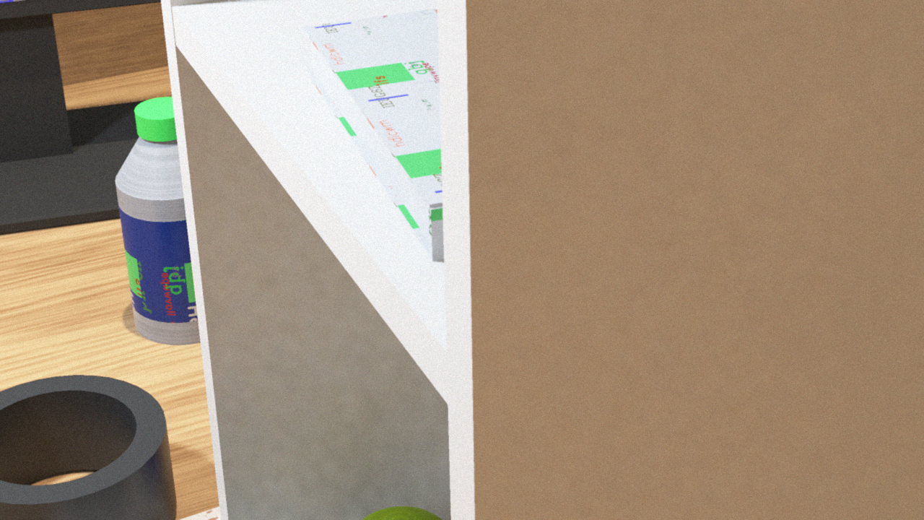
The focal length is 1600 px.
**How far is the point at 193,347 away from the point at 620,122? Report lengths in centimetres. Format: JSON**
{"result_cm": 60}

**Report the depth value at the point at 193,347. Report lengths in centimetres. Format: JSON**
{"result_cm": 91}

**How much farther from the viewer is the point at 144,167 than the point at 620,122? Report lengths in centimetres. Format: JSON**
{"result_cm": 53}

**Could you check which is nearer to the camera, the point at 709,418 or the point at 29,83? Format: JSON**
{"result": "point at 709,418"}

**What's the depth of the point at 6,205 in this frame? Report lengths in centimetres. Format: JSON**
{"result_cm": 105}

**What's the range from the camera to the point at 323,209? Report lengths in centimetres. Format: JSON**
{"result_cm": 45}

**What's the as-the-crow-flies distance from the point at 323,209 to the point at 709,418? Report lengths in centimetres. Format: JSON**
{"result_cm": 12}

